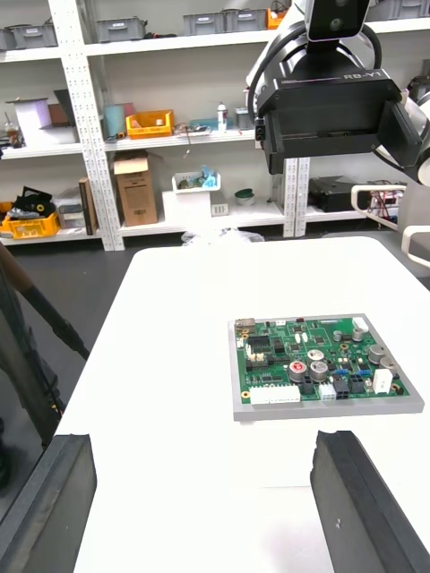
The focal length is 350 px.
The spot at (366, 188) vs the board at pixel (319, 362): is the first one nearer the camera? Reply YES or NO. NO
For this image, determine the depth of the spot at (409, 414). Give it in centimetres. 38.7 centimetres.
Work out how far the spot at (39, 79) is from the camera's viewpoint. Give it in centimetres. Approximately 237.9 centimetres.
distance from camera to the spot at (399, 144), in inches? The camera is 10.6 inches from the spot at (399, 144).
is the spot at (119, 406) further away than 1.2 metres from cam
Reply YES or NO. NO
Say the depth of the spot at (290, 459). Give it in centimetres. It's roughly 41.0 centimetres from the lens.
